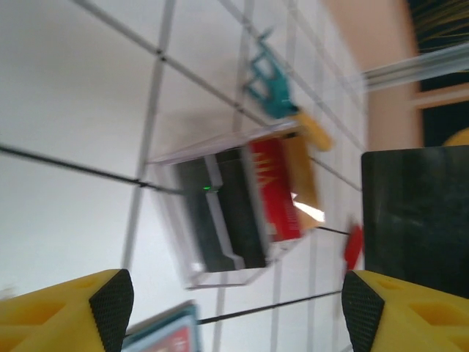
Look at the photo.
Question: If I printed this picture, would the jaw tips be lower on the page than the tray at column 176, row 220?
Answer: Yes.

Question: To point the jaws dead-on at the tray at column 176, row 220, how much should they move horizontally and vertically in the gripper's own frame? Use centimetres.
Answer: It's 4.6 centimetres left and 5.6 centimetres down in the gripper's frame.

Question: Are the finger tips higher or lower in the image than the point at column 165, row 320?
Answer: In the image, the finger tips appear higher than the point at column 165, row 320.

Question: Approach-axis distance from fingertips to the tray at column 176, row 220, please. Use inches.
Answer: Roughly 4.6 inches.

